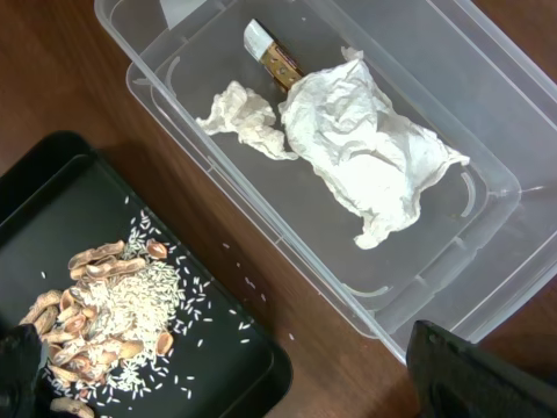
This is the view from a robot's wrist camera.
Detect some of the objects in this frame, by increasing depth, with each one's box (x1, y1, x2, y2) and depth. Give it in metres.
crumpled white tissue: [280, 49, 470, 250], 0.286 m
crumpled white tissue: [196, 81, 298, 160], 0.311 m

